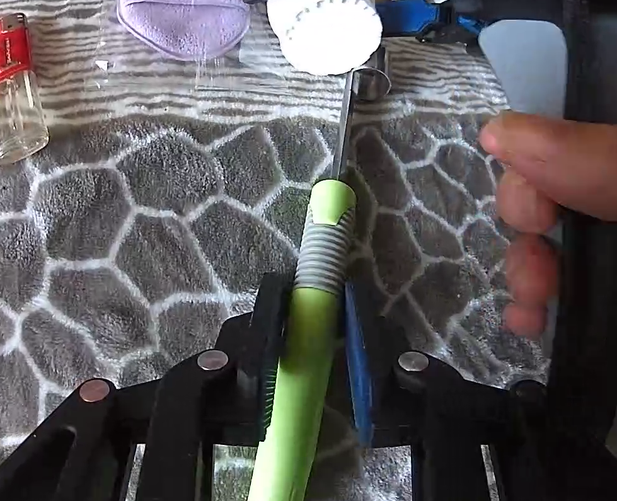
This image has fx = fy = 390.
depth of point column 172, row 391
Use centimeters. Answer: Around 7.2 centimeters.
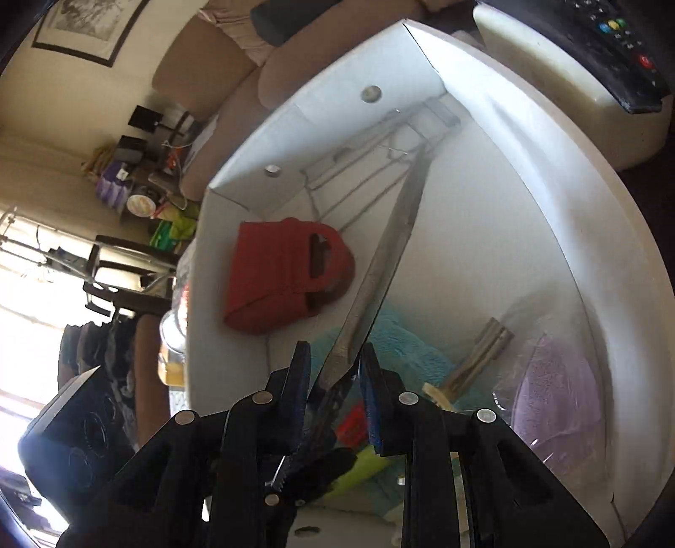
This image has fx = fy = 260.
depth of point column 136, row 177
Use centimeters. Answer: Around 129.4 centimeters.
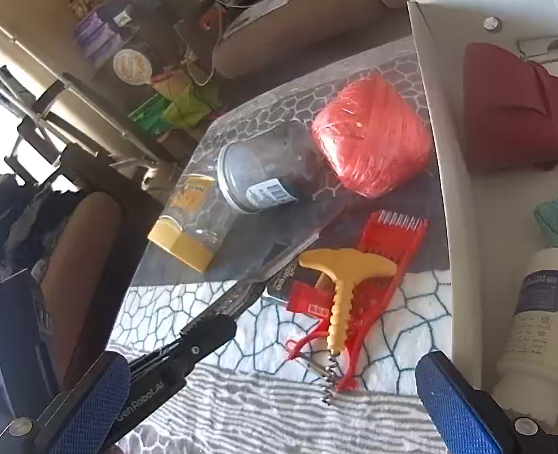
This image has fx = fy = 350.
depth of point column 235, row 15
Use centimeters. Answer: Around 119.2 centimeters.
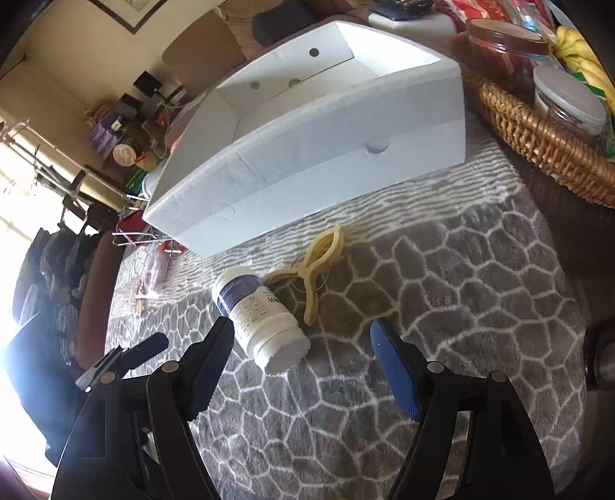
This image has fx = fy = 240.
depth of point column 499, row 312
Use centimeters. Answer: Around 11.3 centimeters.
